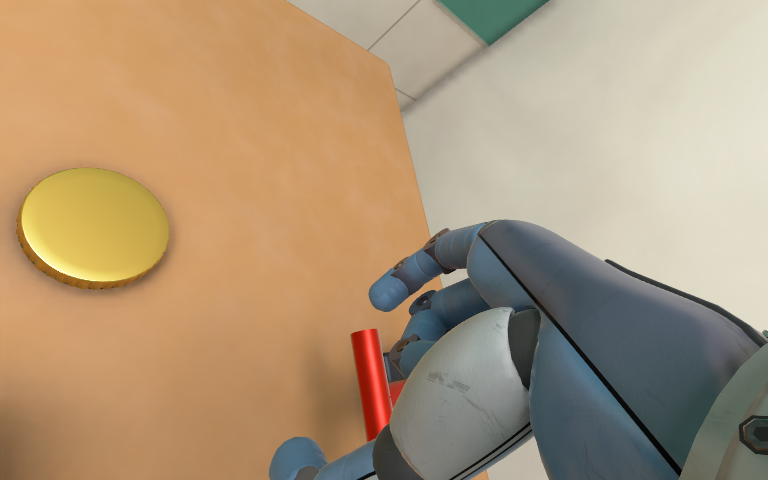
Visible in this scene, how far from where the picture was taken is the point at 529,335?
76 mm

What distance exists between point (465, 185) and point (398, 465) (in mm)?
1002

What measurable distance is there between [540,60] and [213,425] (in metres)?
0.987

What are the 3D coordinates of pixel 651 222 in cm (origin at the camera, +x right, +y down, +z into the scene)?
(49.5, -3.2, 75.2)

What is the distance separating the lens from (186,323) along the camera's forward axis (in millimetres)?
274

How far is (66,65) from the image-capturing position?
0.281m

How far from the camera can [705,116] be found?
713 millimetres

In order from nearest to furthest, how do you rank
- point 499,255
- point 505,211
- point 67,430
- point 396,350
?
point 499,255 < point 396,350 < point 67,430 < point 505,211

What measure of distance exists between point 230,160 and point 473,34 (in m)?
0.866

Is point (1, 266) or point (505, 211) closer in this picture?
point (1, 266)

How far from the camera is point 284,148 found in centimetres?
39.9

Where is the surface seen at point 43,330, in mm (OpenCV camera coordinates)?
(-185, 49, 221)

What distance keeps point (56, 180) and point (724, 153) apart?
2.951 ft

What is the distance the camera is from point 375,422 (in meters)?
0.255

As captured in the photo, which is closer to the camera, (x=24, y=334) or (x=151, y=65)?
(x=24, y=334)

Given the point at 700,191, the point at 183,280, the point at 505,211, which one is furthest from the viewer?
the point at 505,211

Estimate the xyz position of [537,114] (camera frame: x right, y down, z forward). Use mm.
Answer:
(353, -288, 932)

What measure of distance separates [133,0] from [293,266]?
258 mm

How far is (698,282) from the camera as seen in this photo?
0.693 metres

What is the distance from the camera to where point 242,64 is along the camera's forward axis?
1.314ft

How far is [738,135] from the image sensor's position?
2.228 feet

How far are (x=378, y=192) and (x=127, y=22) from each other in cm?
27.9
